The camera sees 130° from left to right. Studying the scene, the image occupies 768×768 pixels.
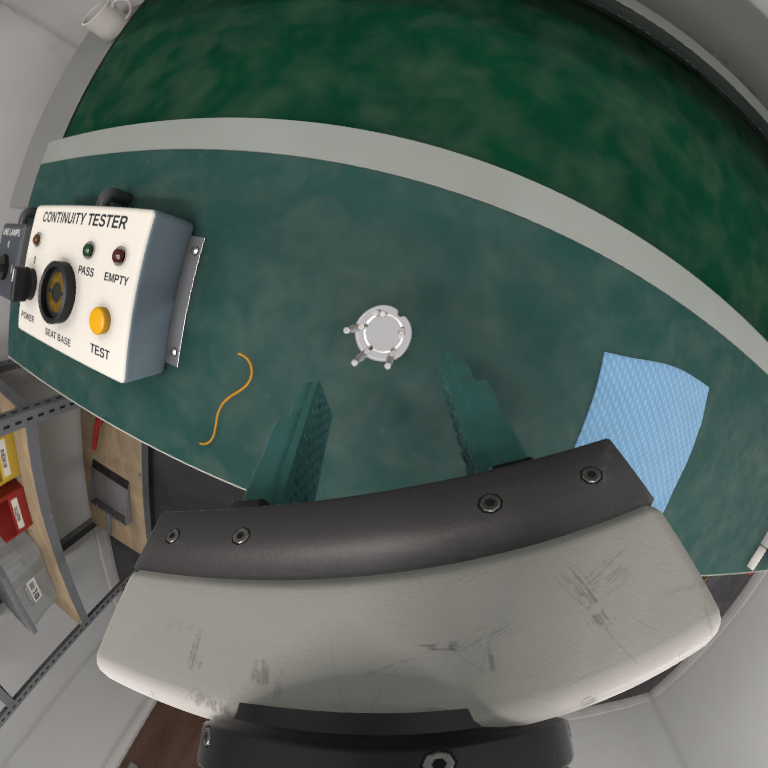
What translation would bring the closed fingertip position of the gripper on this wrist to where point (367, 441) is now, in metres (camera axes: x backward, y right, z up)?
(-0.099, -0.012, -0.042)

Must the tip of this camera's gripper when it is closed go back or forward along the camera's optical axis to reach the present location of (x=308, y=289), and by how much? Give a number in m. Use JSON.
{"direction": "forward", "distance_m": 0.080}

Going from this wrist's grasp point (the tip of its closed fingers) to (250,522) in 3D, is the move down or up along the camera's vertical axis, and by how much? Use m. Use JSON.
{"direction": "down", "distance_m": 0.029}

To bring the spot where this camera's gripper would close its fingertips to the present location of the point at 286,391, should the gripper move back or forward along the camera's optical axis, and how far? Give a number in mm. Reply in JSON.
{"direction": "forward", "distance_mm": 96}

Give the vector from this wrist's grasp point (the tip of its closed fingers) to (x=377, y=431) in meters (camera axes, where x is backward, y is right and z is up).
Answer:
(-0.097, -0.004, -0.034)

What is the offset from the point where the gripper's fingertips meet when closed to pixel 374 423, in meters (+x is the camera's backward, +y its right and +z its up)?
(-0.096, -0.006, -0.028)

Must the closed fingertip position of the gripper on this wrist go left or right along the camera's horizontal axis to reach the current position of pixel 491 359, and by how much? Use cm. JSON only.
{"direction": "right", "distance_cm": 7.8}

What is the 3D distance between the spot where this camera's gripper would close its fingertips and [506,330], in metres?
0.12

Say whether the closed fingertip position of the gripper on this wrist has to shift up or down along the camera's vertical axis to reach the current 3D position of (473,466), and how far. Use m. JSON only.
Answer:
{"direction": "down", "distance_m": 0.021}

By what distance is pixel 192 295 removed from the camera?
23.8 cm

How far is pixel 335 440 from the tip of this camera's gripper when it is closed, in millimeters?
115

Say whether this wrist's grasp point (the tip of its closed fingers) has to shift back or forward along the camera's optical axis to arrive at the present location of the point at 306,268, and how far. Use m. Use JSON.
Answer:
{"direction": "forward", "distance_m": 0.077}

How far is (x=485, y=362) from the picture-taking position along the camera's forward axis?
0.23 meters

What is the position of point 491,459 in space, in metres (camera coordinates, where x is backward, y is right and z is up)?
(-0.082, 0.028, -0.019)

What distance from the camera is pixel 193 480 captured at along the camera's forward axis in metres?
1.13

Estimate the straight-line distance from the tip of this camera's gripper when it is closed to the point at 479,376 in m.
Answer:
0.11

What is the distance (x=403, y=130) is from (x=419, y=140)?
16mm

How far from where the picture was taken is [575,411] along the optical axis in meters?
0.24

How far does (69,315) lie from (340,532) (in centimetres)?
29.9

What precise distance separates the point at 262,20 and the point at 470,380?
0.41 m
